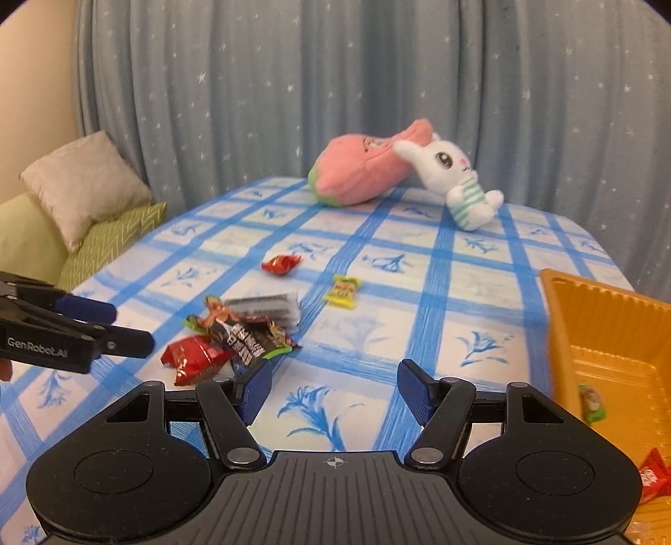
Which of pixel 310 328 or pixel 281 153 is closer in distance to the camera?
pixel 310 328

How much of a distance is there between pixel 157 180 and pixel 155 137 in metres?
0.168

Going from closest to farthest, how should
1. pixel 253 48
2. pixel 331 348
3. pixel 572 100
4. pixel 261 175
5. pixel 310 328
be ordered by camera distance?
1. pixel 331 348
2. pixel 310 328
3. pixel 572 100
4. pixel 253 48
5. pixel 261 175

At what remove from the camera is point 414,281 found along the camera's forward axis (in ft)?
1.141

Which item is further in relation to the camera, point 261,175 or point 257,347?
point 261,175

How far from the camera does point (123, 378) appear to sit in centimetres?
22.8

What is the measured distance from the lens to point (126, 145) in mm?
963

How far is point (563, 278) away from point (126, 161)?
1.398m

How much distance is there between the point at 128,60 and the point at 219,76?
54.9 centimetres

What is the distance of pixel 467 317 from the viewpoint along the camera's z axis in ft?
0.963

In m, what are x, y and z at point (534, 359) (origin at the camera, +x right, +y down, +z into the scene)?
(0.183, 0.064, 0.241)

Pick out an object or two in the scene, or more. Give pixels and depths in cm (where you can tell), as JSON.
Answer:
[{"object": "orange tray", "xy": [587, 330], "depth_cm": 23.6}, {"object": "red packet", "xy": [652, 478]}, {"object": "green candy", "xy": [591, 402], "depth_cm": 17.2}]

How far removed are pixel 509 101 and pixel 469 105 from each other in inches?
3.80

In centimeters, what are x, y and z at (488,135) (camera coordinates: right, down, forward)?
(35.1, -35.2, 58.9)

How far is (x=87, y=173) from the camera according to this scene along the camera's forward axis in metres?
0.815

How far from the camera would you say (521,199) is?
603 mm

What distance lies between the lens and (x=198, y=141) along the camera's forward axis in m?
0.835

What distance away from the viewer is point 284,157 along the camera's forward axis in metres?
0.800
